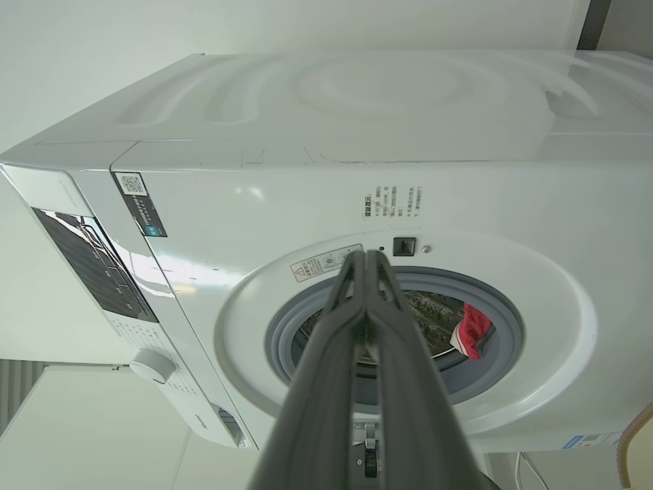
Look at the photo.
Q: how far away is the point at (509,201) from the camera in this shot
A: 0.262 meters.
Q: how far away is the point at (118,285) from the camera in this shot
A: 0.380 meters.
Q: How far back from the lens is the point at (651,35)?
A: 0.515 meters.
Q: Depth estimate for the point at (548,210), please.
A: 0.264 meters.
Q: How far is the point at (651,35) away from the point at (118,285)?
A: 0.922 meters.
Q: What's the spatial distance between the point at (548,210) and the point at (271,79)?
A: 0.404 meters.
